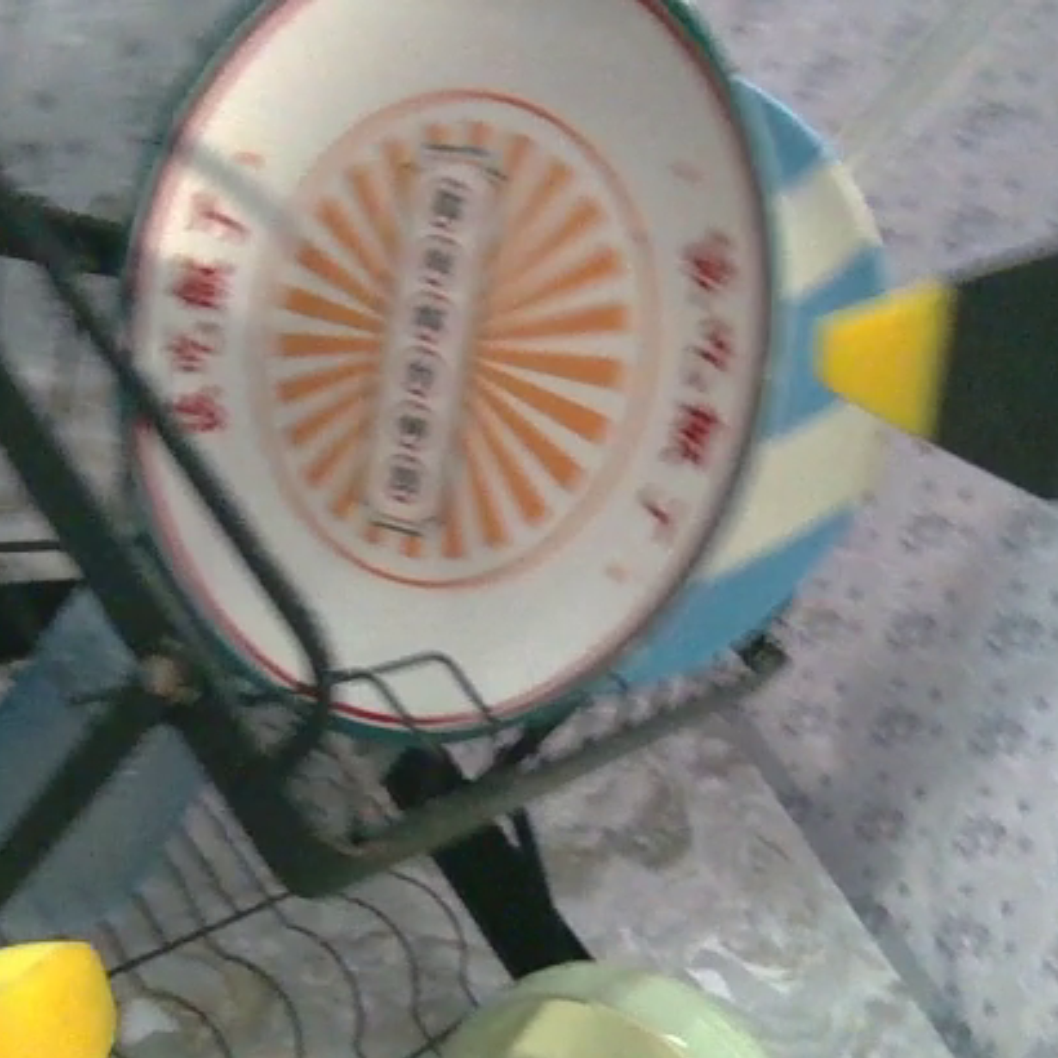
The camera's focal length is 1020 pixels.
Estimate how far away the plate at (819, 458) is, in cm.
29.0
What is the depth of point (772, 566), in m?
0.284
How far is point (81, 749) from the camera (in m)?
0.217
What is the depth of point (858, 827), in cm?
91.5
